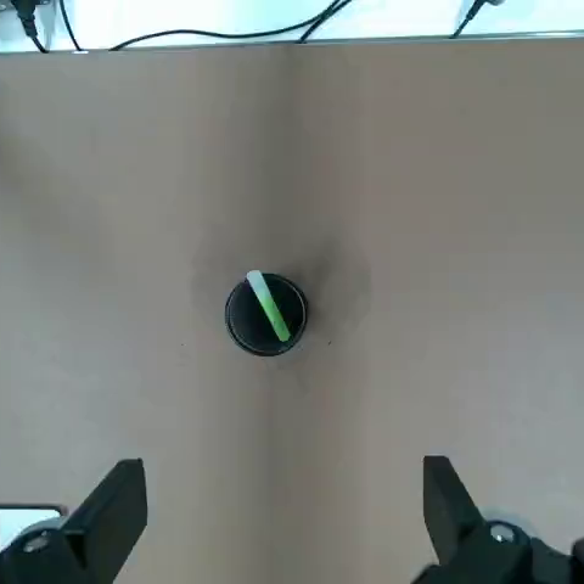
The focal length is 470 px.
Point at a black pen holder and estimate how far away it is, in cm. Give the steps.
Pixel: (248, 325)
Edges: (225, 315), (307, 315)
Span in pixels = 307 - 225 = 82 px
True span ≈ 9.6 cm
Depth = focal length * true span / span in pixels = 470 * 9.6 / 82 = 55.0 cm
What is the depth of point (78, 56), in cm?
61.8
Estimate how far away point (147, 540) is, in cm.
61.3
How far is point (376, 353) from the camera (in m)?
0.595
